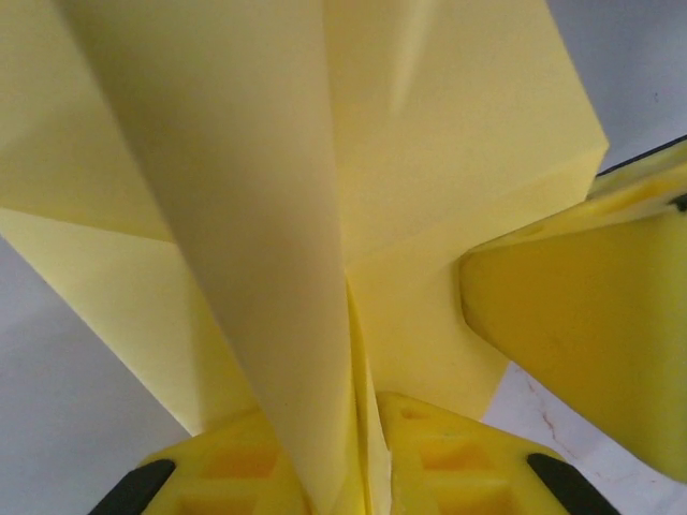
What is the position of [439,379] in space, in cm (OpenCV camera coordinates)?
(2.1, 2.6, 9.1)

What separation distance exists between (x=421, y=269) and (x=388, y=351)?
0.71 inches

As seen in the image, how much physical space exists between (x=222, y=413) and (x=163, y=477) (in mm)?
23

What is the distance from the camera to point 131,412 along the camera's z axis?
0.076 meters

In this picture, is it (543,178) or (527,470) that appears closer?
(527,470)

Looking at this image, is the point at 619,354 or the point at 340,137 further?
the point at 340,137

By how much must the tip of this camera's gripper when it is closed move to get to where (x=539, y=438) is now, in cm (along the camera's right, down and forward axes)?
(6.0, 2.3, 3.9)

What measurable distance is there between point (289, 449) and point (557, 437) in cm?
10.9

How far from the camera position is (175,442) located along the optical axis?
0.081 meters

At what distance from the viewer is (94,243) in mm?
69

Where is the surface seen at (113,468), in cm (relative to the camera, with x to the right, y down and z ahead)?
(-4.2, 3.9, 7.6)

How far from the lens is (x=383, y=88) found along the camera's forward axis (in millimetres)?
75

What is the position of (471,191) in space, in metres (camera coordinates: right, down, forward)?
(0.024, -0.012, 0.080)

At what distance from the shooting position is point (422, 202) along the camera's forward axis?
0.080 m

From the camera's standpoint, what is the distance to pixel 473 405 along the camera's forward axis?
0.097 metres

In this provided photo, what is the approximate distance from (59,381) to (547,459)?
79mm

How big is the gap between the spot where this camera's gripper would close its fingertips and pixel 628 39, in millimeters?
119

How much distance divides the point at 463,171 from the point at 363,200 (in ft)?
0.064

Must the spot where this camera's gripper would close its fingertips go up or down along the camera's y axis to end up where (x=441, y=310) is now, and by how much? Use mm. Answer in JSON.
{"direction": "up", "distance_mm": 24}

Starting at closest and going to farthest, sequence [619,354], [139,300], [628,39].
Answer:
[619,354] < [139,300] < [628,39]

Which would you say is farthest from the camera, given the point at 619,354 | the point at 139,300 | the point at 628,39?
the point at 628,39

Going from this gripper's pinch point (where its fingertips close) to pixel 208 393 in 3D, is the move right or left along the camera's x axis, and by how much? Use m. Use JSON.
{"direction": "left", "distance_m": 0.028}

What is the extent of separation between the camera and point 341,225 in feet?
0.263

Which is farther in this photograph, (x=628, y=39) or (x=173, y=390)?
(x=628, y=39)

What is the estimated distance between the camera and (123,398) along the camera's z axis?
0.075 metres

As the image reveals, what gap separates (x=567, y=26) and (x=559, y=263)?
0.242 ft

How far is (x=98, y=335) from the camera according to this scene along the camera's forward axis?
7.1 cm
